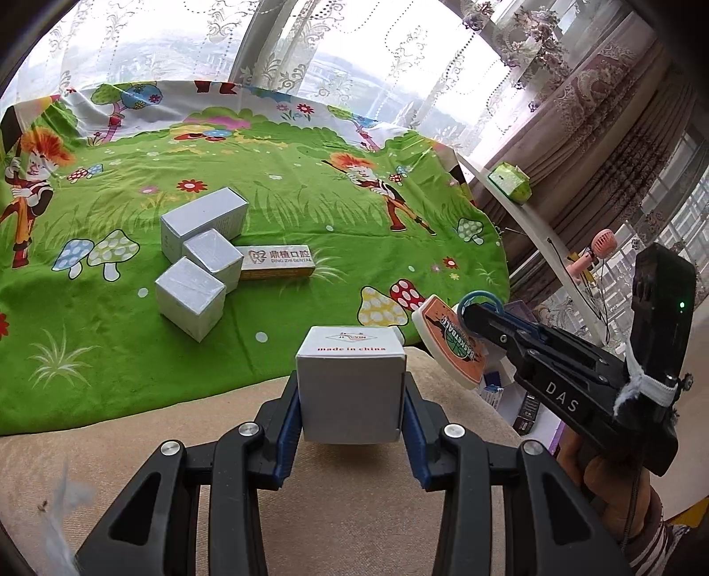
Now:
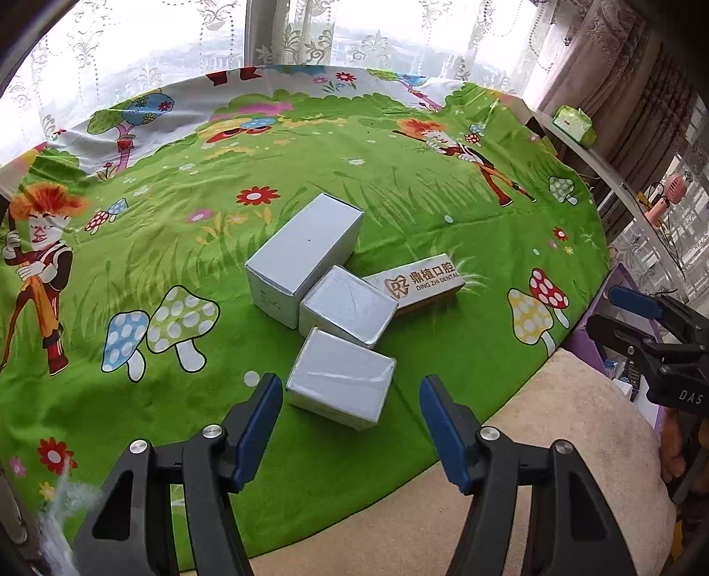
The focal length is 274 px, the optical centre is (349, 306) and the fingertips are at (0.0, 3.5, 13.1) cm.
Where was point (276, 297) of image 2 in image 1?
[172, 240]
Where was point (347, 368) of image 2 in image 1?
[193, 281]
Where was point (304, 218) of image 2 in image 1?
[206, 198]
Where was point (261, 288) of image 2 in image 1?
[166, 234]
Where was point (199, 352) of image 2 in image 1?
[117, 270]
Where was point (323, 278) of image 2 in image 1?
[202, 233]
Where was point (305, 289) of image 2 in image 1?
[189, 236]
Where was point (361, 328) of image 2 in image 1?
[211, 263]
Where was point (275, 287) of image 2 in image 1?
[172, 232]
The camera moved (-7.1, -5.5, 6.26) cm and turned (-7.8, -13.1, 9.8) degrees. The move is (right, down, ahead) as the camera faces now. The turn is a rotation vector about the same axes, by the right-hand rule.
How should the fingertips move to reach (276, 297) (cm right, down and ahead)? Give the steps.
In image 1: (172, 240)
Lens distortion: too large to triangulate
Estimated depth ≈ 14.7 cm
Right of the camera = (x - centre x) * depth / focal length = (276 - 349) * 14.7 / 274 = -3.9 cm
Down from the camera = (y - centre y) * depth / focal length = (297 - 306) * 14.7 / 274 = -0.5 cm
From the fingertips = (right, down, depth) - fingertips = (-3.9, -0.5, 14.7) - (0.0, 3.5, 13.1) = (-3.9, -4.0, 1.6) cm
Would closing now pinch that exact spot? no
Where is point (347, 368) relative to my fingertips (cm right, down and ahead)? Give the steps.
In image 1: (193, 281)
Lens distortion: noticeable, but triangulation still works here
Corrected for the turn = (193, 281) rotated by (7.8, 13.1, -9.8) degrees = (261, 267)
Parallax in y = 267 - 368 = -101 px
Pixels from centre = 267 - 306 = -39 px
Depth = (focal length * move down - pixels from centre * move ahead) / parallax = (274 * (-5.5) - (-39) * 6.26) / (-101) = (-1507 - (-244.14)) / (-101) = -1262.86 / (-101) = 12.5 cm
Right of the camera = (x - centre x) * depth / focal length = (347 - 349) * 12.5 / 274 = -0.1 cm
Down from the camera = (y - centre y) * depth / focal length = (368 - 306) * 12.5 / 274 = 2.8 cm
From the fingertips = (right, down, depth) - fingertips = (-0.1, 2.8, 12.5) - (0.0, 3.5, 13.1) = (-0.1, -0.7, -0.6) cm
Would closing now pinch that exact spot? yes
